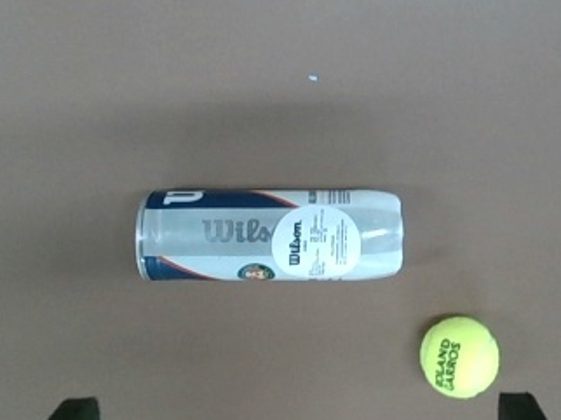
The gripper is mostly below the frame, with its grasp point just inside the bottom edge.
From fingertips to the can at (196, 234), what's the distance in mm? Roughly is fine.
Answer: 382 mm
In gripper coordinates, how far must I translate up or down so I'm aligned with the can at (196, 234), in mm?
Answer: down 42 mm
